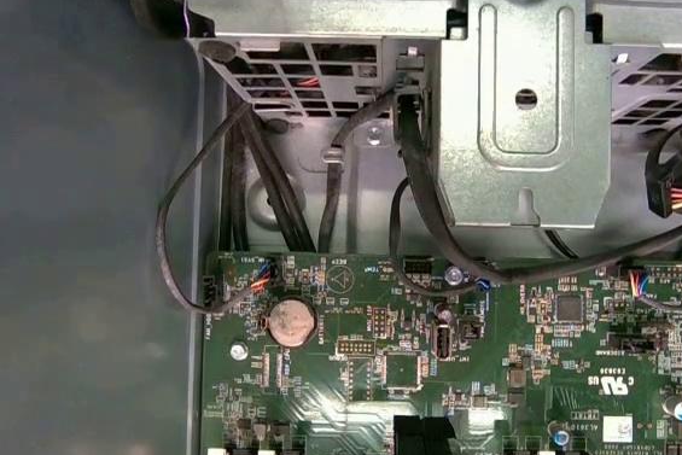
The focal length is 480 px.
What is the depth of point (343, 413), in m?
0.210
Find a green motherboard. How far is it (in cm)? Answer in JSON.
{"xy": [522, 362], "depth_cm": 21.1}
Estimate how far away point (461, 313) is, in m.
0.212
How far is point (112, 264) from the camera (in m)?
0.145
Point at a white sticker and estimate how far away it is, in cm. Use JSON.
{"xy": [618, 426], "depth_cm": 21.0}
